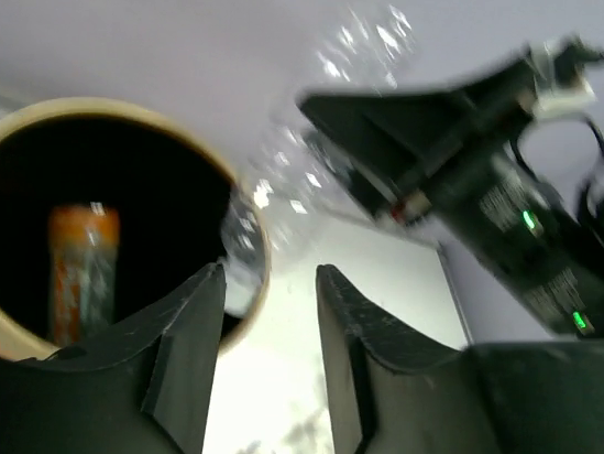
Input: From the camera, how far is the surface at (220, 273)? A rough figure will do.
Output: Approx. 14 cm.
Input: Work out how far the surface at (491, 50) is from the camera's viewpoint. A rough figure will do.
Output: Approx. 66 cm.
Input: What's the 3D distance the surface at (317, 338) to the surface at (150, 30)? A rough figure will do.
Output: Approx. 51 cm.
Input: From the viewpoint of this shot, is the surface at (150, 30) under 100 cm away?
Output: Yes.
